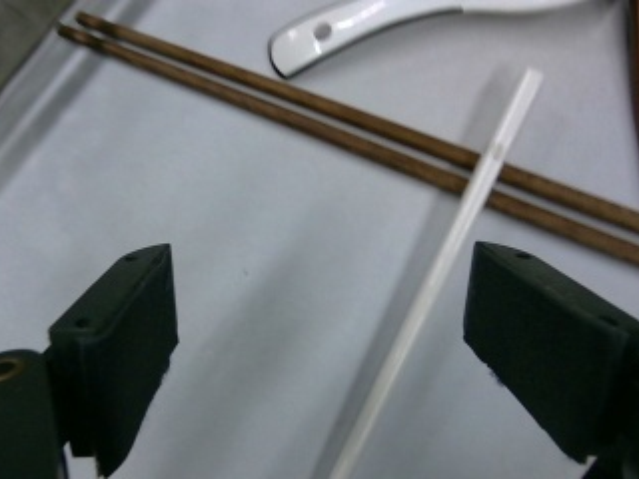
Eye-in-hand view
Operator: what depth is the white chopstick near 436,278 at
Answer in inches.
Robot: Looks like 6.2 in.
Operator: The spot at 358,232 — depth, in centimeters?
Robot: 15.8 cm or so.
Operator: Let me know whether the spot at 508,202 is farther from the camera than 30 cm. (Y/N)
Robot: N
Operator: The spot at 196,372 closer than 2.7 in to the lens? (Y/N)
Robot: N
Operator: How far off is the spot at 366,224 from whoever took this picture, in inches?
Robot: About 6.2 in from the camera.
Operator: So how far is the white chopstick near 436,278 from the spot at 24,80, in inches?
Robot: I get 6.6 in.
